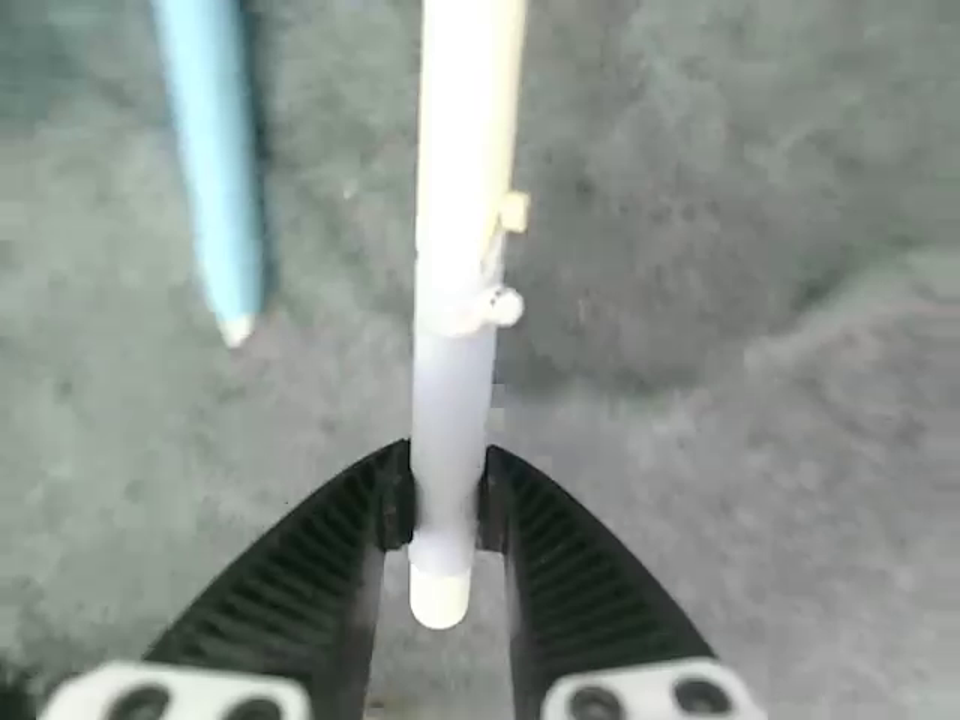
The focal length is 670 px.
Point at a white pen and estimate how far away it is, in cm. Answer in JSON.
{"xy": [467, 227], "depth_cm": 9.7}
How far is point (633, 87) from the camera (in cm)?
13.1
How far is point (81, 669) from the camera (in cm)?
21.8
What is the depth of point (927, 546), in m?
0.183
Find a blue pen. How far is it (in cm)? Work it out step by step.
Location: (210, 150)
Edge pixels: (184, 175), (255, 163)
Apparent size = sqrt((255 - 184)^2 + (175 - 163)^2) = 72 px
Actual size ≈ 1.4 cm
Depth = focal length * actual size / apparent size = 670 * 1.4 / 72 = 13.0 cm
